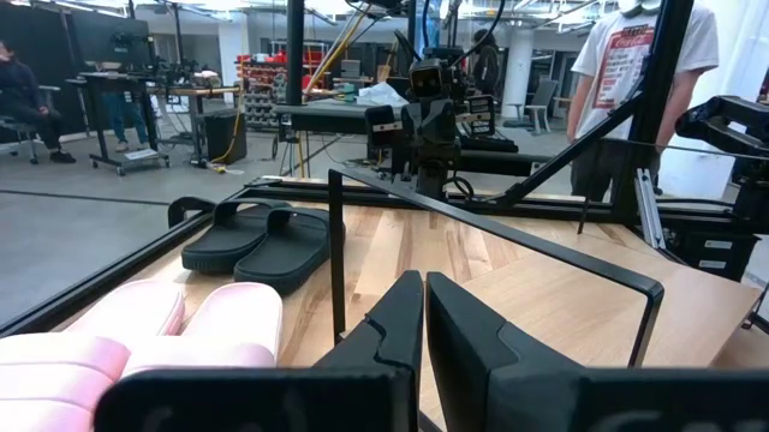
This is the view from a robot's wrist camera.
How far do I shift left or right to line up with the pink slide @ (249, 307)? Round it.
7 inches to the left
Figure out if the end effector must move up or down in its own image frame to point at the pink slide @ (249, 307).
down
